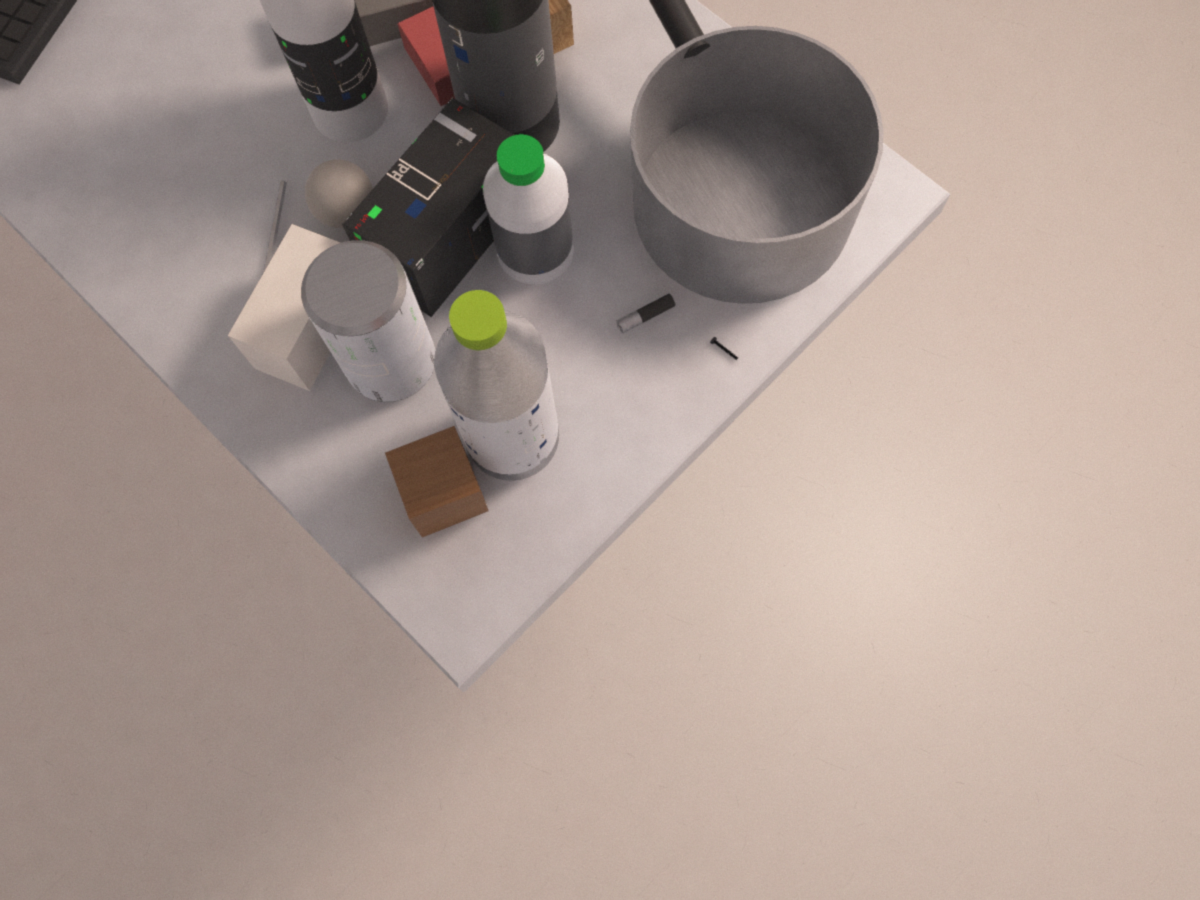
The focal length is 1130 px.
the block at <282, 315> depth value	0.764 m
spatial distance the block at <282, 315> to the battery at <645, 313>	0.252 m
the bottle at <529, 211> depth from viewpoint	0.743 m
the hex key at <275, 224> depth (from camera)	0.847 m
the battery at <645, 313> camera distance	0.811 m
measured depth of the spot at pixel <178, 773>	1.485 m
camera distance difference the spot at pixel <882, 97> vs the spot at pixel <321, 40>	1.026 m
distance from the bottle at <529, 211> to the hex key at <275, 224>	0.224 m
